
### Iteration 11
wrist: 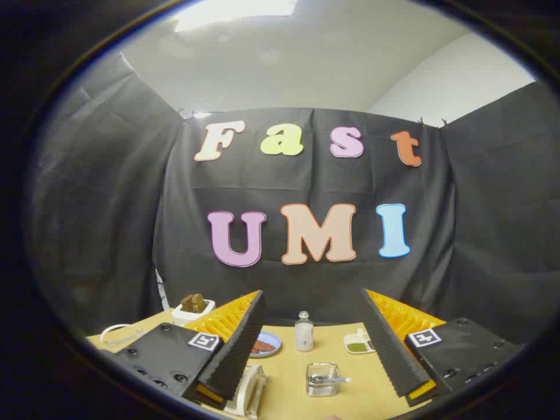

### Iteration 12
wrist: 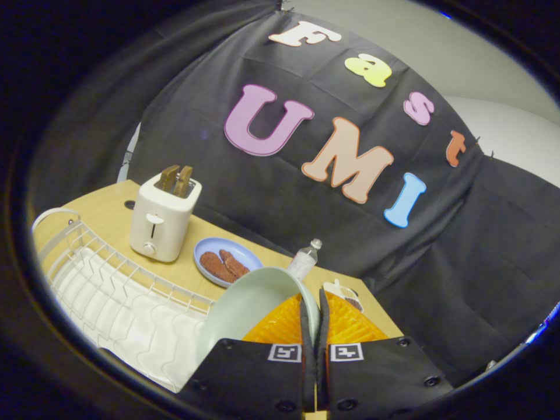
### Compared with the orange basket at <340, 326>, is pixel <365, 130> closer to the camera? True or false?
false

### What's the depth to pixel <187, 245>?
approx. 0.519 m

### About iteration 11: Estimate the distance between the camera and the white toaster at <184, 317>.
approx. 0.479 m

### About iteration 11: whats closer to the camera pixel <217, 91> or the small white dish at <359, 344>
the small white dish at <359, 344>

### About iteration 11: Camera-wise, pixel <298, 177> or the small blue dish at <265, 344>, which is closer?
the small blue dish at <265, 344>

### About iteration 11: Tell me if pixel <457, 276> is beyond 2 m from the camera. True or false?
false

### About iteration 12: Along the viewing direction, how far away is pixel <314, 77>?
approx. 0.666 m

